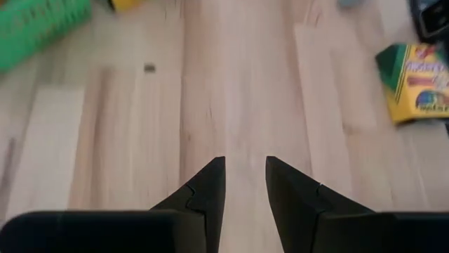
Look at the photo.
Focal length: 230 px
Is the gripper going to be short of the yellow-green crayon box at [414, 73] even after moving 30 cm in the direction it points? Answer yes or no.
No
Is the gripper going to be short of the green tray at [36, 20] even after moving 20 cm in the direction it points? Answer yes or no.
No
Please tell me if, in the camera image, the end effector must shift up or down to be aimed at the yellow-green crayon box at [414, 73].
Up
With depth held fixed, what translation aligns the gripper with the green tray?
Left: 17.8 cm / up: 7.7 cm
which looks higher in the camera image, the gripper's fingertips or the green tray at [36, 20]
The green tray at [36, 20]
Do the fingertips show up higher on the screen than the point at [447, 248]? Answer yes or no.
Yes
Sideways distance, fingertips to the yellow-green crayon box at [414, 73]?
Right: 21.4 cm
